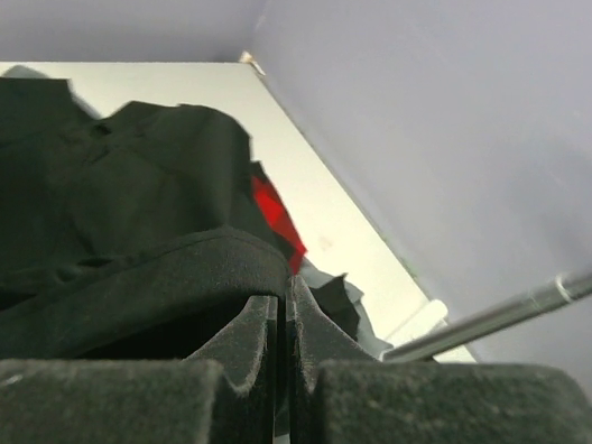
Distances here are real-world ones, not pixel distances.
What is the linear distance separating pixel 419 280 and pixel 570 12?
0.40m

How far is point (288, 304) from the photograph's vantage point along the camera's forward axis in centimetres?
11.4

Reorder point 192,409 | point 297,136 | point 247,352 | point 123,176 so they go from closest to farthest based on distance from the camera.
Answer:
point 192,409
point 247,352
point 123,176
point 297,136

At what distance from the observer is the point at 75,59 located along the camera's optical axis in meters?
0.62

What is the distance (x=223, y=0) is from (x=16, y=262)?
0.57 metres

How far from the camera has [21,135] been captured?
383mm

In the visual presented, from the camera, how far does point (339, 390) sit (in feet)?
0.11

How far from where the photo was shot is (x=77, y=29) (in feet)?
1.95

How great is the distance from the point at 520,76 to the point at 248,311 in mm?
580

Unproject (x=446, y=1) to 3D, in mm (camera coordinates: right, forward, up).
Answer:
(201, 598, 294)

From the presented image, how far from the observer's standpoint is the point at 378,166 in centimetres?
72.6

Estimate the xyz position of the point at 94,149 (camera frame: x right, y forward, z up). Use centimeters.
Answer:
(-18.1, 39.2, 6.5)

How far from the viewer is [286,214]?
52.9 cm

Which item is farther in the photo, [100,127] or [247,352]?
[100,127]

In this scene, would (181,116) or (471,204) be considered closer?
(181,116)

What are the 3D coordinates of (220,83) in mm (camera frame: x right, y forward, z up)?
(-127, 738, 230)

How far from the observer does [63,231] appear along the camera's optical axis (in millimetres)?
341

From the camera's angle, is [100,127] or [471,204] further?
[471,204]

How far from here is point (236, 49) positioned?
0.83 meters

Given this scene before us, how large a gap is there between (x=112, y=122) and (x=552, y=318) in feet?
2.00

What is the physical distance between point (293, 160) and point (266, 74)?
219 mm

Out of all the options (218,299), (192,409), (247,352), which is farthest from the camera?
(218,299)

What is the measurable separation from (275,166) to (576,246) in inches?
16.74
